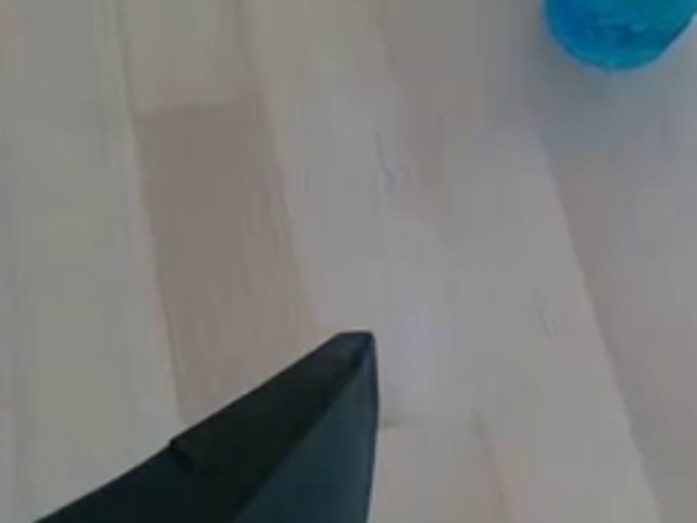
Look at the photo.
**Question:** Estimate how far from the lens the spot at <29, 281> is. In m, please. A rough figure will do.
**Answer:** 0.32 m.

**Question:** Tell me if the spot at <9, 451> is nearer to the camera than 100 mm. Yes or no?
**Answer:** No.

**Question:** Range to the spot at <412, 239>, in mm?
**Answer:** 321 mm.

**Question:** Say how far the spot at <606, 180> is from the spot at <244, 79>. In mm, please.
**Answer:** 139 mm.

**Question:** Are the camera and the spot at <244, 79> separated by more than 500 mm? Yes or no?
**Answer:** No.

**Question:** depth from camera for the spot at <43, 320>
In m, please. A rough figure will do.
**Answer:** 0.32 m.

